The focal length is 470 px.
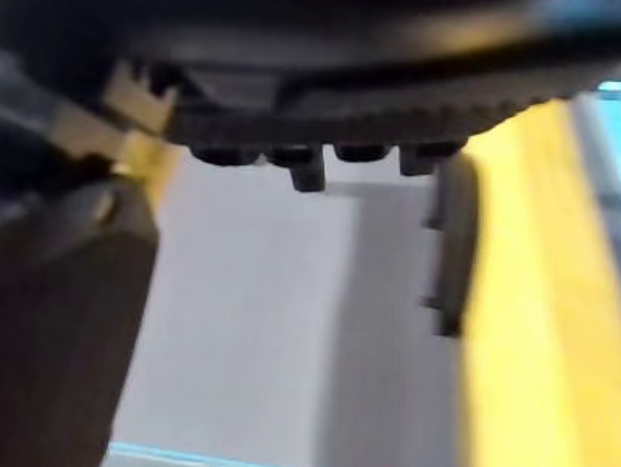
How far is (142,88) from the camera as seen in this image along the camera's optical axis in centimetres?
6.0

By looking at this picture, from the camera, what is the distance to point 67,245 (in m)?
0.06

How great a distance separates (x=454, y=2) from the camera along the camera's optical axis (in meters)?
0.05

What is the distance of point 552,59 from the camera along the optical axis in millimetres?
58

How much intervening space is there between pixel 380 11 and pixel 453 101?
0.060 ft

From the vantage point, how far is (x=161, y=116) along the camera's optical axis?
0.07 metres

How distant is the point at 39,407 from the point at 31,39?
4.7cm

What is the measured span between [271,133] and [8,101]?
1.46 inches

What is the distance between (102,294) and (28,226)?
17 mm

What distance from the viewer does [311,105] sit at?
66 millimetres

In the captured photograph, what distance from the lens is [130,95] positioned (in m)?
0.06

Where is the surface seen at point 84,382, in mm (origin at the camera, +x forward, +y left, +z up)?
(67, 34, -23)

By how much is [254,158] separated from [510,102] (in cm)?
5.1

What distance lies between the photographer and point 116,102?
0.06 meters

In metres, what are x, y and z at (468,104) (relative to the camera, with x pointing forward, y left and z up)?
(0.066, -0.022, 0.018)

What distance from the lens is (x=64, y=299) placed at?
0.06 metres

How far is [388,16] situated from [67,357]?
0.200ft

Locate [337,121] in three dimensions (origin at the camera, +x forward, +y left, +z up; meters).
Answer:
(0.072, -0.004, 0.017)
